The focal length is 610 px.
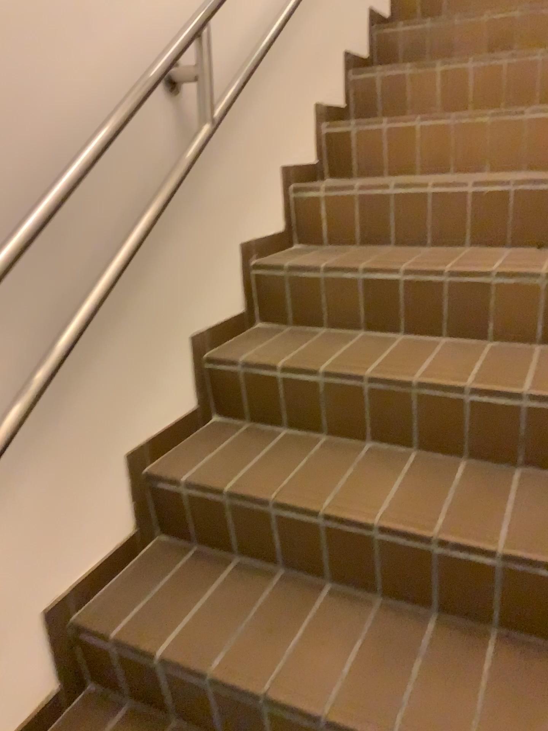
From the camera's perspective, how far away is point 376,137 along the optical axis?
2.08 m

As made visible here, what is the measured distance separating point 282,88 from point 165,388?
3.26 feet

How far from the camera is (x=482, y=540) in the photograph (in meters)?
1.04

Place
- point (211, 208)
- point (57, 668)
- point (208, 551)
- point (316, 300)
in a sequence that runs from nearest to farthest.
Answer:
point (57, 668)
point (208, 551)
point (211, 208)
point (316, 300)

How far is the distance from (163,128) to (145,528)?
882mm

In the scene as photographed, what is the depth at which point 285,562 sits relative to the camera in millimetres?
1258

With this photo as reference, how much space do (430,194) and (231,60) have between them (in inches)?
25.4

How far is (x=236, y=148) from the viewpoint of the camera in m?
1.61

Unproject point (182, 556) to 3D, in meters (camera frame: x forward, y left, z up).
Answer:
(1.33, 0.19, -0.43)

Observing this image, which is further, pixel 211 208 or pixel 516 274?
pixel 211 208

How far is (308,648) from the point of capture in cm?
108

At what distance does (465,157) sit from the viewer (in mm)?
1882

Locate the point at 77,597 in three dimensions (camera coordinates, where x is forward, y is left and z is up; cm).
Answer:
(120, 38, -47)

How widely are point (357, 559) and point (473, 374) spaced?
45 centimetres

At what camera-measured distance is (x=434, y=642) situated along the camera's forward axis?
107 centimetres

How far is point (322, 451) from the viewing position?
1391 mm

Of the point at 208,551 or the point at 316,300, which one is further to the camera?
the point at 316,300

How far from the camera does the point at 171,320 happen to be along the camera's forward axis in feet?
4.64

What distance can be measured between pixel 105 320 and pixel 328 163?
1.18m

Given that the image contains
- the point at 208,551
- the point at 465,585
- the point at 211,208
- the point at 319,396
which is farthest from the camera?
the point at 211,208

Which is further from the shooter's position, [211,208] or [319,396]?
[211,208]

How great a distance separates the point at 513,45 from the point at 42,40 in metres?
1.76

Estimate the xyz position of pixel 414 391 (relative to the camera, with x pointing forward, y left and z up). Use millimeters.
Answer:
(1302, -300, -72)
